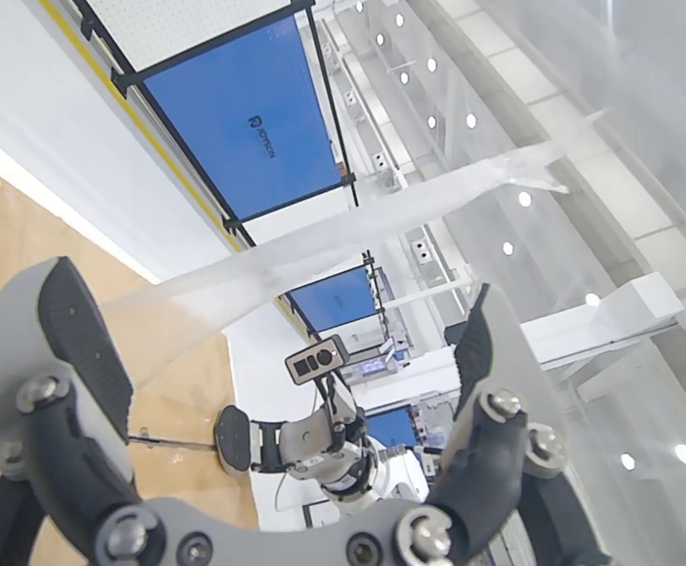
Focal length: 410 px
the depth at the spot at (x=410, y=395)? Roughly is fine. The camera is 6.22 m from the spot at (x=410, y=395).
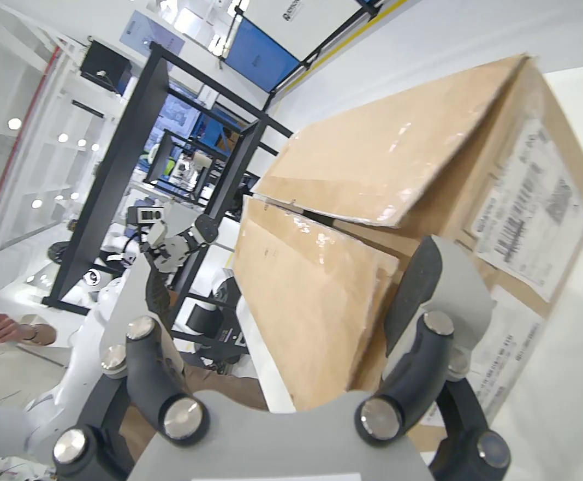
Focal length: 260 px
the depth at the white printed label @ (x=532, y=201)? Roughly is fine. The camera is 0.15 m from the white printed label @ (x=532, y=201).
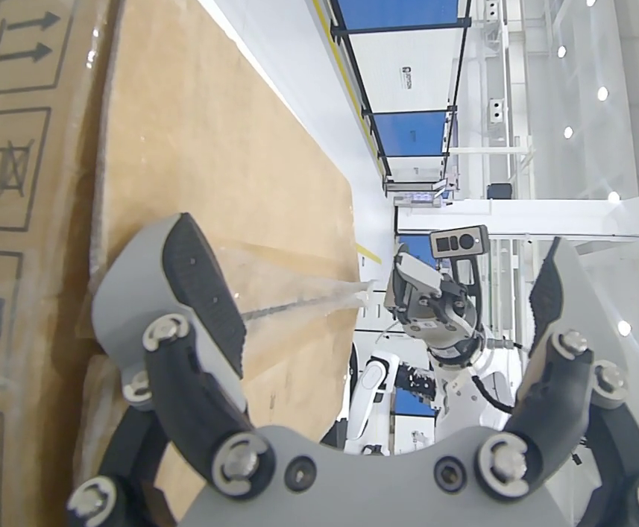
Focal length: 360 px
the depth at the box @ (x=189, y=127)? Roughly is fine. The camera is 0.13 m from the box @ (x=189, y=127).
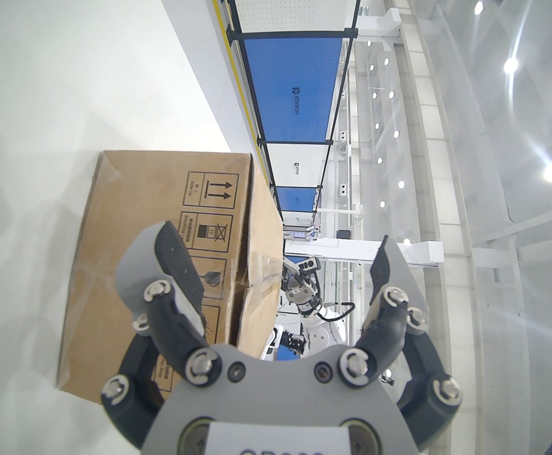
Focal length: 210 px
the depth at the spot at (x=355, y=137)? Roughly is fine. The camera is 6.42 m from the spot at (x=355, y=137).
